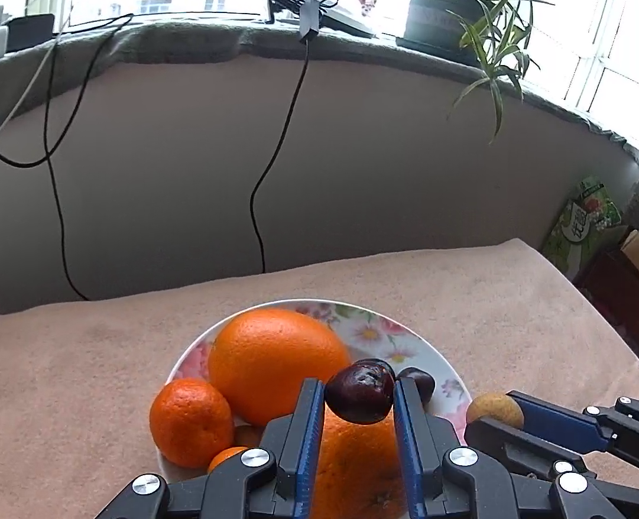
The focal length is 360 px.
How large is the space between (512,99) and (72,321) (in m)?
0.611

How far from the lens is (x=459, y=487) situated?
6.5cm

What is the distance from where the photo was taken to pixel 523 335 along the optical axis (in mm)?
291

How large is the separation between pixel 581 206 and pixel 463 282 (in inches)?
22.03

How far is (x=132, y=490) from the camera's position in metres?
0.062

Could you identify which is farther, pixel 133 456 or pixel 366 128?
pixel 366 128

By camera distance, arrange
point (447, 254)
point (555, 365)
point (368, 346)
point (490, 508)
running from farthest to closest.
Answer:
point (447, 254)
point (555, 365)
point (368, 346)
point (490, 508)

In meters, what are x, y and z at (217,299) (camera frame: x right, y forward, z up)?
(-0.081, 0.280, -0.030)

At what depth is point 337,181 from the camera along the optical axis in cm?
44.7

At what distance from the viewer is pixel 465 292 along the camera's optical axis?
12.99 inches

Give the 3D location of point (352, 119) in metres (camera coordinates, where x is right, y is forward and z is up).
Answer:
(0.035, 0.403, 0.165)

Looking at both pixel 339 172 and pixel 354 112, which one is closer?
pixel 354 112

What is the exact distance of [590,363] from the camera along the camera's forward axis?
10.68 inches

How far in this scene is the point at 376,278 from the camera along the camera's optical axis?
12.85 inches

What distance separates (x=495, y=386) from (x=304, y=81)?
0.344 meters

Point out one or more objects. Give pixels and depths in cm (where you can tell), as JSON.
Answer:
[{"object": "dark red plum", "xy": [359, 392], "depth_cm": 10.9}, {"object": "potted plant", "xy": [460, 14]}, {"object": "flowered white plate", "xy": [428, 363], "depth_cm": 21.9}, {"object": "green bag", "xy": [584, 214], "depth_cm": 64.6}]

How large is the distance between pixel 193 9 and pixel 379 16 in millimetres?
579

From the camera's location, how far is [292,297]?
29.1 centimetres
